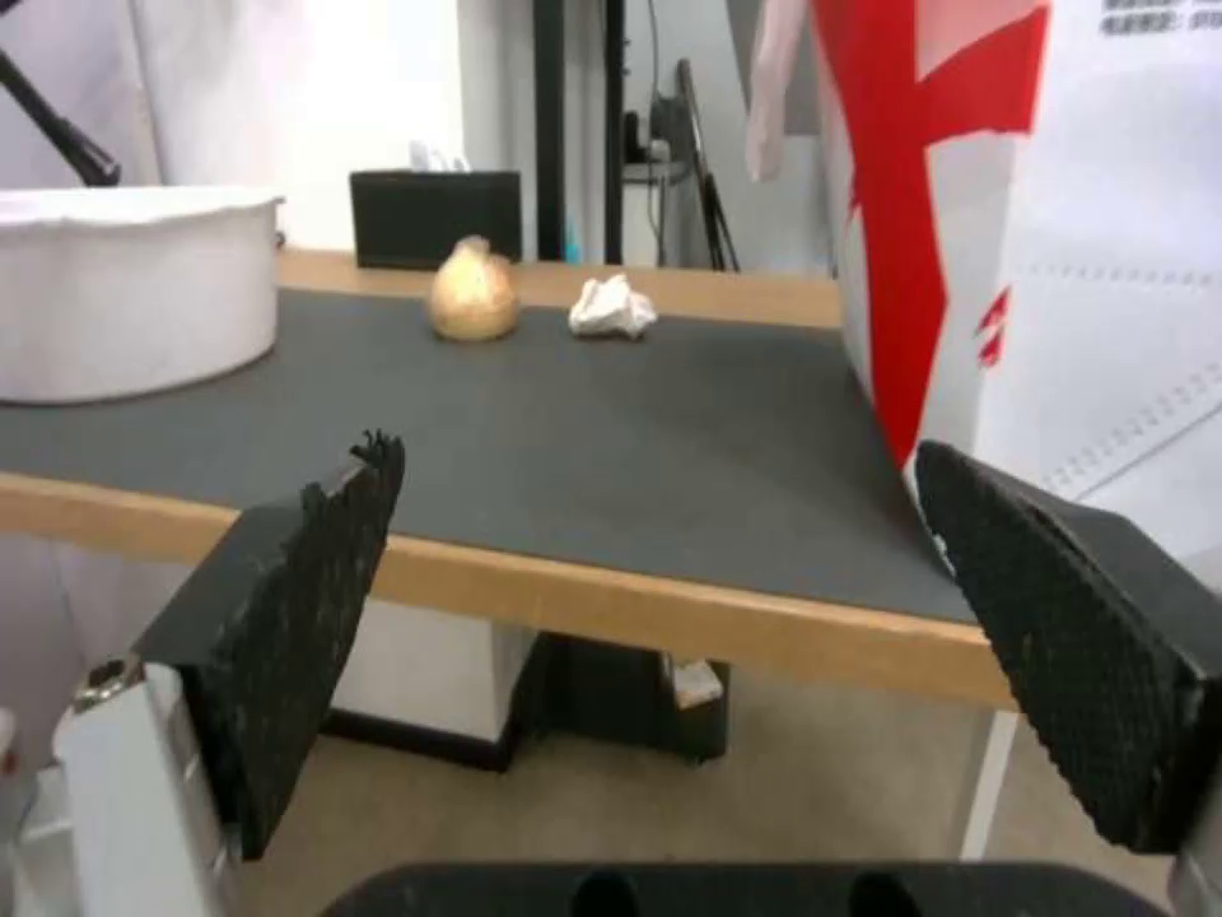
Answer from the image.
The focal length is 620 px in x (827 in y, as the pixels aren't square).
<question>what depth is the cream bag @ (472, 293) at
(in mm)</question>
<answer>Estimated at 537 mm.</answer>
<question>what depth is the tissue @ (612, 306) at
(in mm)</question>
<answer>Estimated at 544 mm.</answer>
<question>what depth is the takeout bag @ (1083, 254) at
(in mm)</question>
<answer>Estimated at 212 mm.</answer>
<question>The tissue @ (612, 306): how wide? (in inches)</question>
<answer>Around 2.0 in across.</answer>
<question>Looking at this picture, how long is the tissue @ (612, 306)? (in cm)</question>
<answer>It's 7.3 cm long.</answer>
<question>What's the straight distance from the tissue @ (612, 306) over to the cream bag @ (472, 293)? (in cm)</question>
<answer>About 12.1 cm, straight-line.</answer>
